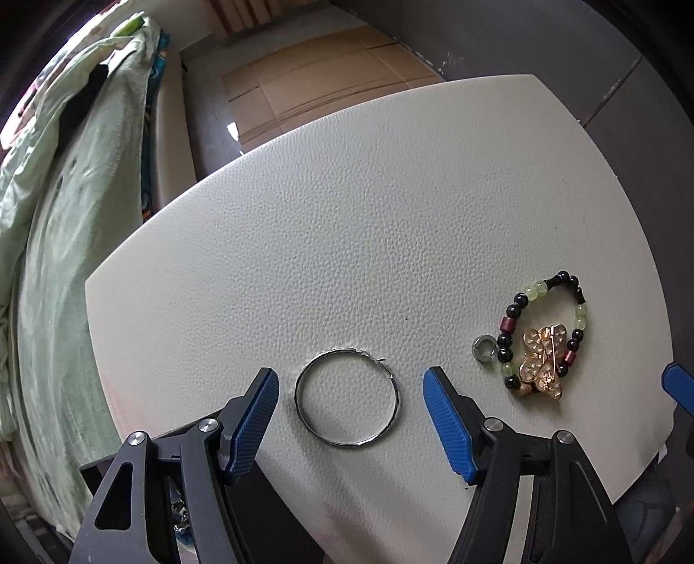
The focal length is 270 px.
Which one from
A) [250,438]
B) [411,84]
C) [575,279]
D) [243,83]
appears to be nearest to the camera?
[250,438]

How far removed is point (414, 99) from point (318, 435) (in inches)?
7.99

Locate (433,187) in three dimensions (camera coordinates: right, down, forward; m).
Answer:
(0.044, -0.059, 0.125)

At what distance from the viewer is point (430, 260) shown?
0.122 meters

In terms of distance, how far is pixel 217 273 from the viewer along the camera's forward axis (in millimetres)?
131

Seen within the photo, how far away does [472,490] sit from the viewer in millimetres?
107

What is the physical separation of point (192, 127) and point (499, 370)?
1081 millimetres

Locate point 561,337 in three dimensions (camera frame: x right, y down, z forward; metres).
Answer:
(0.114, 0.019, 0.109)

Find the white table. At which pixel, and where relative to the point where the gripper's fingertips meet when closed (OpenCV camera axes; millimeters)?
(369,208), offset (10, -81, -4)

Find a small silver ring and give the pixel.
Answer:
(485, 348)

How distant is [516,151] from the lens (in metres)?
0.121

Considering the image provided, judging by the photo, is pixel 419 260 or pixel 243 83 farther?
pixel 243 83

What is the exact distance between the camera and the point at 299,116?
635 millimetres

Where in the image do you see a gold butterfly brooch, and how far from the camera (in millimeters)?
[542, 363], 106 millimeters

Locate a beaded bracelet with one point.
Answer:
[542,321]

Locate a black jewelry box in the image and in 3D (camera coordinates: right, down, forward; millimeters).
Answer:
[271,517], at (-39, 108, 97)

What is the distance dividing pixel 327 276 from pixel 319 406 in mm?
63

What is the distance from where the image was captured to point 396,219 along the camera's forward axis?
125 millimetres

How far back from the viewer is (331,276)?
12.6cm

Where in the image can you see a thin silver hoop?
(347, 398)

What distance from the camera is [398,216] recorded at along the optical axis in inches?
4.93

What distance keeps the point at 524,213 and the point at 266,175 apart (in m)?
0.146

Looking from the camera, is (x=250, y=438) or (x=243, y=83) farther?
(x=243, y=83)
